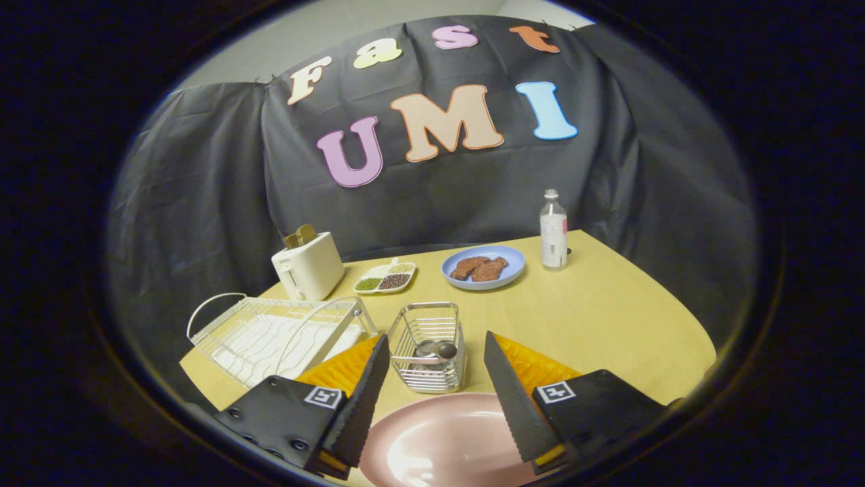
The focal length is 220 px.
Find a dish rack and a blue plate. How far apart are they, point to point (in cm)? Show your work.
Dish rack: at (272, 337), depth ~ 36.4 cm
Blue plate: at (490, 251), depth ~ 59.1 cm
Offset across the image ~ 56.8 cm
Depth offset = 59.1 - 36.4 = 22.7 cm
Distance = sqrt(offset across the image**2 + depth offset**2) = sqrt(56.8**2 + 22.7**2) = 61.2 cm
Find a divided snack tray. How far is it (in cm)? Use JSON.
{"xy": [397, 269], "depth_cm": 61.8}
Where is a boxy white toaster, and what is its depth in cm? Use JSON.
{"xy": [307, 264], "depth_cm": 50.8}
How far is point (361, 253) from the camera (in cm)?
93.1
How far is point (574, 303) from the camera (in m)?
0.338
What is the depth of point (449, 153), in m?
0.707
